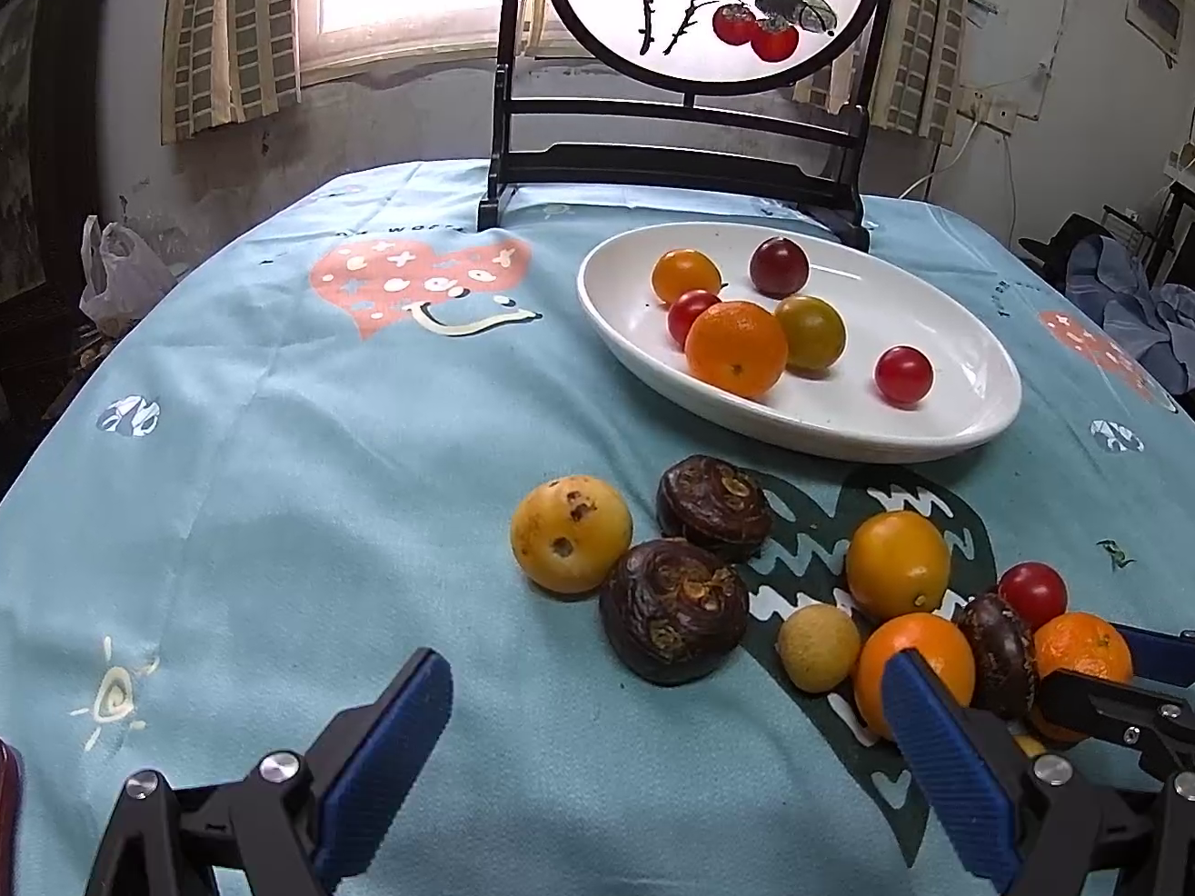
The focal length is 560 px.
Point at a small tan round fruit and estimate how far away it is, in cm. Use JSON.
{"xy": [571, 532], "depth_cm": 16.3}
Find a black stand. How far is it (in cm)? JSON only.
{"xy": [833, 195], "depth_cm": 49.8}
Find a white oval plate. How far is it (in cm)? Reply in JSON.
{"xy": [873, 303], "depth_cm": 36.0}
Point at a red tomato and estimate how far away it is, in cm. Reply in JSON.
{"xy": [903, 372], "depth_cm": 25.9}
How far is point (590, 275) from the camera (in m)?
0.28
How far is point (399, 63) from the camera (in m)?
0.75
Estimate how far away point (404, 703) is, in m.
0.09
